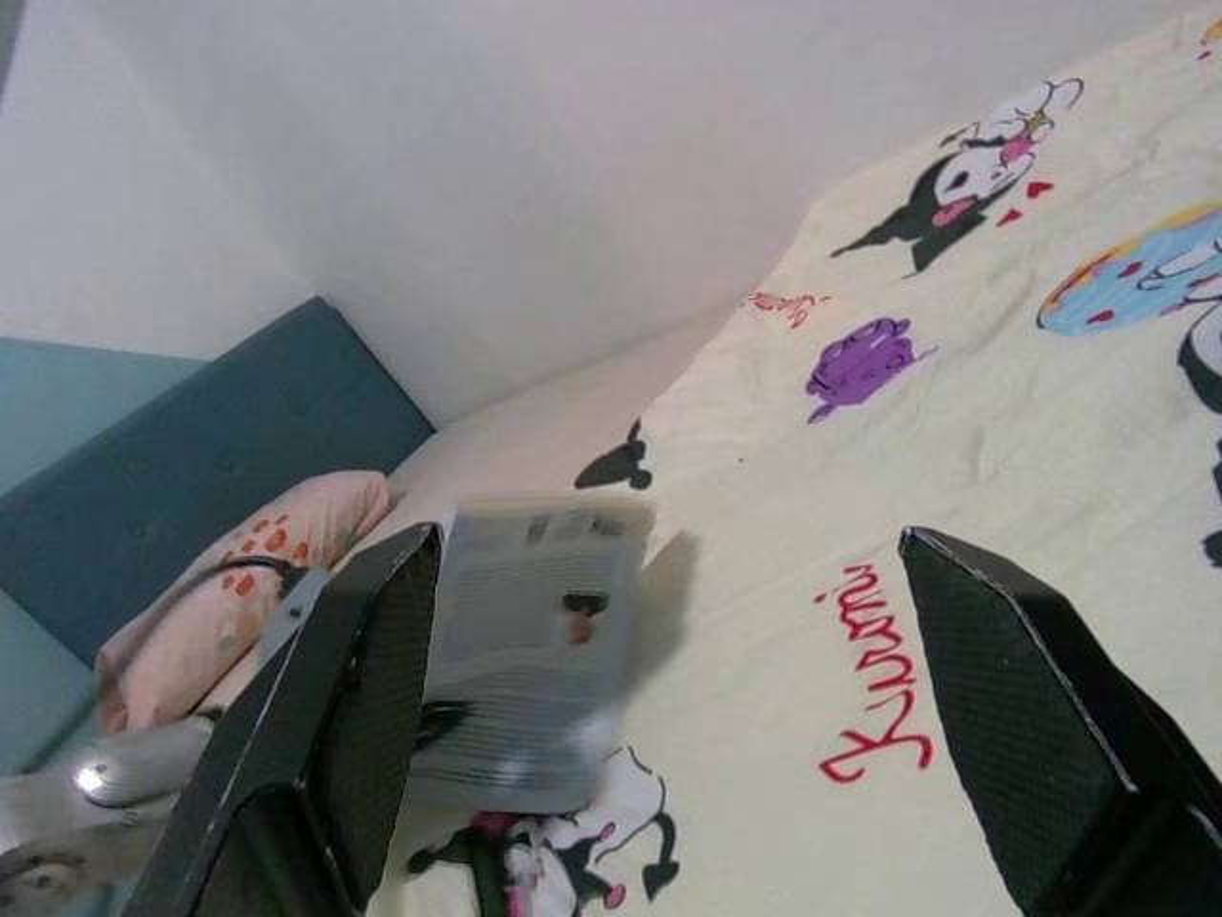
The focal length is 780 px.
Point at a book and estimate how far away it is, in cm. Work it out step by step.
Position in the image: (537, 640)
Opposite edges: (507, 811), (552, 495)
Size in the image = √((552 − 507)² + (811 − 495)²) = 319 px
Real size ≈ 18.1 cm
Distance from the camera = focal length × real size / size in the image = 780 × 18.1 / 319 = 44.3 cm
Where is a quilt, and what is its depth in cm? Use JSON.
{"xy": [917, 497], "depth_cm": 41.5}
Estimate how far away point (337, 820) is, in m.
0.071
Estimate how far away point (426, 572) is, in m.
0.100
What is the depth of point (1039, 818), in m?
0.078
